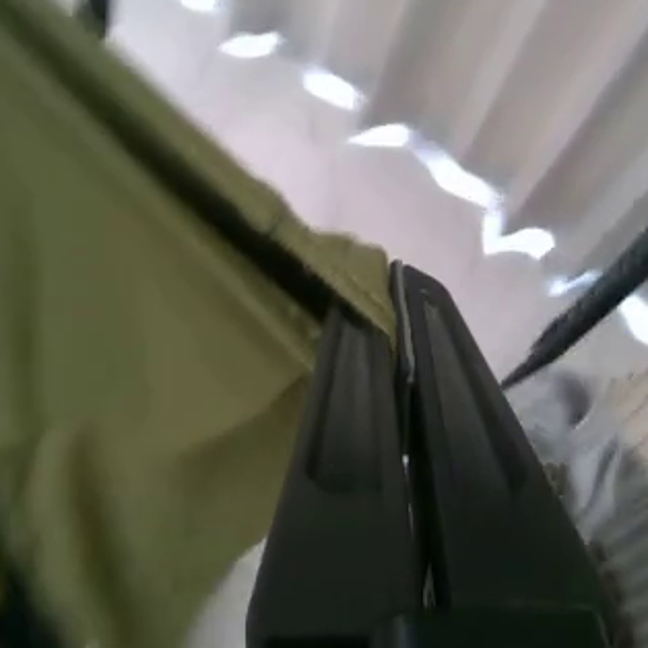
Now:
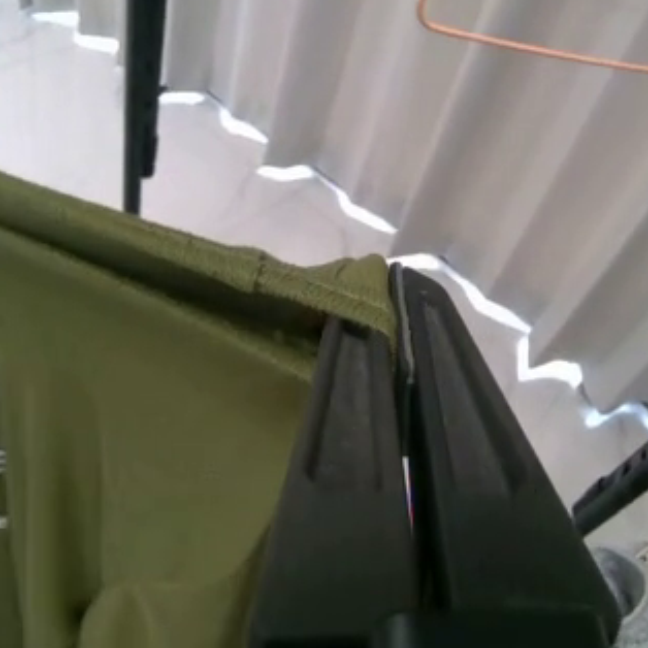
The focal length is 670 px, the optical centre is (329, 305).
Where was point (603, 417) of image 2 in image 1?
[568, 285]
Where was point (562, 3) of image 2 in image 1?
out of view
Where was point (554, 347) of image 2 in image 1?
[522, 215]
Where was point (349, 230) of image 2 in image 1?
[315, 109]
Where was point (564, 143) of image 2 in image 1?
[534, 2]
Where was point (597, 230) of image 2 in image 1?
[566, 95]
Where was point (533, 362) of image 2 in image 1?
[503, 231]
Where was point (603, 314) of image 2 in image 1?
[570, 182]
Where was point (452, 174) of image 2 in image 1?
[422, 40]
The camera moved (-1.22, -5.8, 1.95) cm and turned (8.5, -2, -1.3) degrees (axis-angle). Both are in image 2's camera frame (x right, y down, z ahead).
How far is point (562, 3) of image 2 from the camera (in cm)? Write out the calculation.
Match in image 1: out of view, so can't triangulate
Depth by eye: about 116.1 cm
